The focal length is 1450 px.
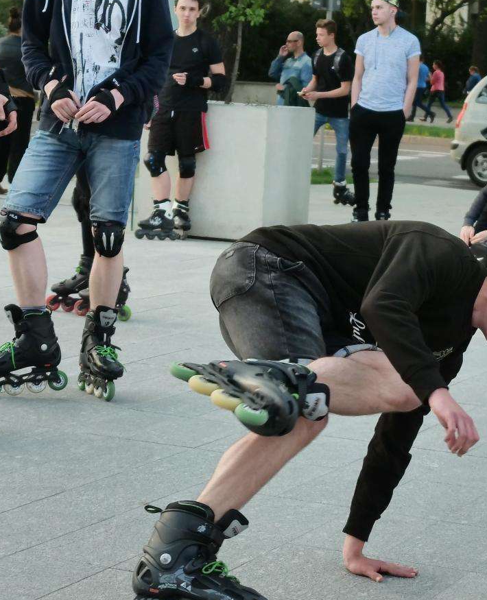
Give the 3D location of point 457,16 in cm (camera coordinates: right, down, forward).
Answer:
(780, -1037, 5329)

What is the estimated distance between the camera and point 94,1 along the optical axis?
6.17 m

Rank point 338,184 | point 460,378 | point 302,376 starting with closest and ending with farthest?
point 302,376, point 460,378, point 338,184

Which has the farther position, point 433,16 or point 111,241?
point 433,16

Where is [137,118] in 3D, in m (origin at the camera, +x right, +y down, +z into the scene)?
(-0.45, -0.77, 6.18)

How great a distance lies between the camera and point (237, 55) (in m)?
15.4

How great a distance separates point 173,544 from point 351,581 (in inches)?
29.4

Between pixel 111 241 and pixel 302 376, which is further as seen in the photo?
pixel 111 241

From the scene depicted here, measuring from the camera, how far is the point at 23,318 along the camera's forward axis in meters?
5.92

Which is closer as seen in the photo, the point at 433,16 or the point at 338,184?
the point at 338,184

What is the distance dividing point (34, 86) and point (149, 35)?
543 millimetres

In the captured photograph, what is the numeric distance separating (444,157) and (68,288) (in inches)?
746

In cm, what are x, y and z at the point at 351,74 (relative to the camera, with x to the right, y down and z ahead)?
(129, -269, 1735)

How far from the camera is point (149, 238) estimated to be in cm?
1139

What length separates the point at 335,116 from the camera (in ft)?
56.0

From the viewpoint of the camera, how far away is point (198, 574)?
3.47 m

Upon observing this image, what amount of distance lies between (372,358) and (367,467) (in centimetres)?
49

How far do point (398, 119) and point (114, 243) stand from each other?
676cm

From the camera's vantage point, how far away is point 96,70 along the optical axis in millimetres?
6206

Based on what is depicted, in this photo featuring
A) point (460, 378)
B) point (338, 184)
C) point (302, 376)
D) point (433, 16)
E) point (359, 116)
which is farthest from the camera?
point (433, 16)

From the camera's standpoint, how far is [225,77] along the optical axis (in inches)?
457

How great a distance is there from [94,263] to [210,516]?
2921 mm

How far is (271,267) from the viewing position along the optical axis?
3.79 metres
